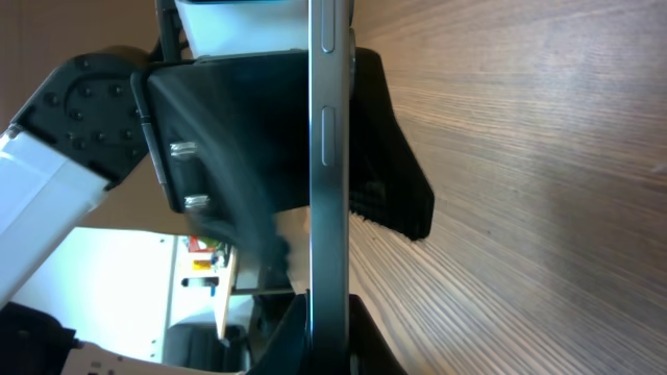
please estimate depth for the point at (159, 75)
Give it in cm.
11.5 cm
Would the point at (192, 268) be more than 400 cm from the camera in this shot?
no
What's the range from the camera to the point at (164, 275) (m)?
2.436 m
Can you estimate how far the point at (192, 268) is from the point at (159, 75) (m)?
2.526 m
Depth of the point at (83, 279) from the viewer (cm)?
226.8 cm
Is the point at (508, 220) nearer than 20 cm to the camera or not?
no
